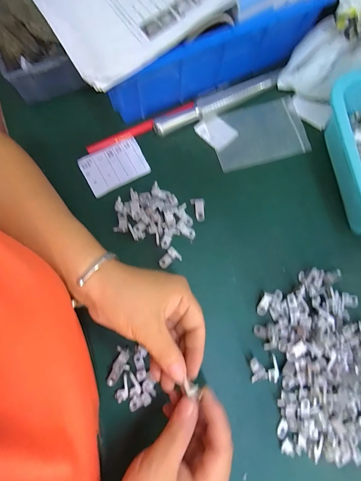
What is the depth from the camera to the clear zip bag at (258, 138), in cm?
35.0
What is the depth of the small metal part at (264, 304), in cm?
29.6
